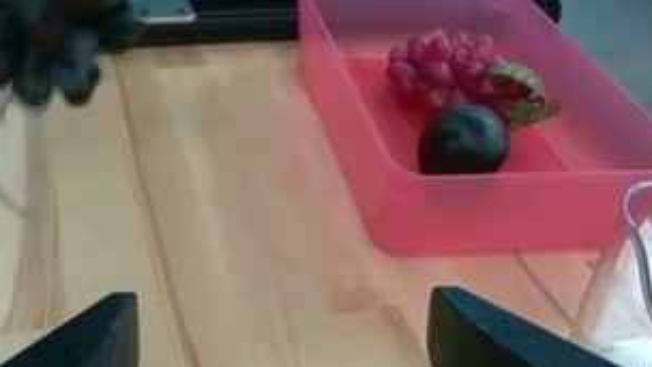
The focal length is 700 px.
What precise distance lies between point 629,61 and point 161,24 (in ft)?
8.147

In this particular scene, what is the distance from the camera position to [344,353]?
359 millimetres

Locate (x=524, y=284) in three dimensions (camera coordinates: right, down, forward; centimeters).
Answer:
(11.4, 5.9, 42.5)

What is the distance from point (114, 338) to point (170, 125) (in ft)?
1.371

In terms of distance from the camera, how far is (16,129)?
0.456 metres

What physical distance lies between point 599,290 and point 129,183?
10.89 inches

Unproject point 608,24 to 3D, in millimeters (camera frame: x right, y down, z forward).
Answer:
(1099, -624, 2955)

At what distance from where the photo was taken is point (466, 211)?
1.327 feet

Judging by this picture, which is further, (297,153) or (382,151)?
(297,153)

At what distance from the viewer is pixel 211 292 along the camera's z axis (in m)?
0.375

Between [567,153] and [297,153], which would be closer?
[297,153]

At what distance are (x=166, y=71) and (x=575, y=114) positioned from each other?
1.006ft

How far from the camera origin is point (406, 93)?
539 millimetres

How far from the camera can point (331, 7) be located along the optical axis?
58.4 cm

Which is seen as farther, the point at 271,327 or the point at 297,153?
the point at 297,153

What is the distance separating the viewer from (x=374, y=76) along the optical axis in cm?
58.6

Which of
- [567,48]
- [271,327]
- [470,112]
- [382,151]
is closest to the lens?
[271,327]

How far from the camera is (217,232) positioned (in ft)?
1.356

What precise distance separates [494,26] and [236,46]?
0.218 meters

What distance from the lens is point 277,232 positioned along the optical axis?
1.387 feet

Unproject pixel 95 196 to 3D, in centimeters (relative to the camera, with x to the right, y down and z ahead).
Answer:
(-14.3, 0.8, 41.8)

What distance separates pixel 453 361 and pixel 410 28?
53.6cm

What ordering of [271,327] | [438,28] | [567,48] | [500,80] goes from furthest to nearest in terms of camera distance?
1. [438,28]
2. [567,48]
3. [500,80]
4. [271,327]
